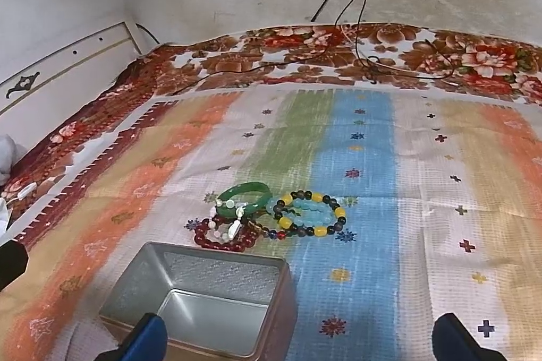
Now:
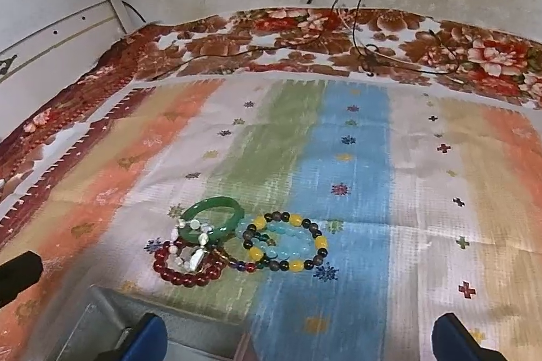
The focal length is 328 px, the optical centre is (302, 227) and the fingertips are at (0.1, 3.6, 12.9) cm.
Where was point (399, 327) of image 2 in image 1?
[411, 275]
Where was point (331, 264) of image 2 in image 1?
[349, 230]
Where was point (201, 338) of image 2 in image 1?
[241, 291]
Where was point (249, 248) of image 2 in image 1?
[279, 219]
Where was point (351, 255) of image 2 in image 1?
[366, 222]
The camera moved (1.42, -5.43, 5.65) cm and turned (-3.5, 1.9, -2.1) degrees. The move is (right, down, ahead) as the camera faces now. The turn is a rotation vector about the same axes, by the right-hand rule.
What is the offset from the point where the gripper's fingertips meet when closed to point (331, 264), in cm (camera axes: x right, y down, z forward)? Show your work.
Same point in image 1: (349, 230)
Lens distortion: small
With the camera's turn undone = (349, 230) rotated by (3.5, -1.9, 2.1) degrees = (338, 211)
Disparity in y = 211 - 264 = -53 px
Pixels from centre = 211 - 227 = -16 px
Depth = (focal length · move down - pixels from centre · move ahead) / disparity = (328 · (-5.43) - (-16) · 5.65) / (-53) = (-1781.04 - (-90.4)) / (-53) = -1690.64 / (-53) = 31.9 cm
Right of the camera = (x - centre x) · depth / focal length = (331 - 302) · 31.9 / 328 = 2.8 cm
Down from the camera = (y - centre y) · depth / focal length = (264 - 227) · 31.9 / 328 = 3.6 cm
From the fingertips = (right, down, depth) - fingertips = (2.8, 3.6, 31.9) - (0.1, 3.6, 12.9) = (2.7, 0.0, 19.0) cm
If I closed now, would that point be between the fingertips? no
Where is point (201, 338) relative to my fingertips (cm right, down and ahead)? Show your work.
Same point in image 1: (241, 291)
Lens distortion: too large to triangulate
Depth ≈ 22.7 cm
Right of the camera ≈ -7.5 cm
Down from the camera ≈ 8.3 cm
From the fingertips = (right, down, depth) - fingertips = (-7.5, 8.3, 22.7) - (0.1, 3.6, 12.9) = (-7.6, 4.7, 9.8) cm
If I closed now, would that point be between the fingertips? no
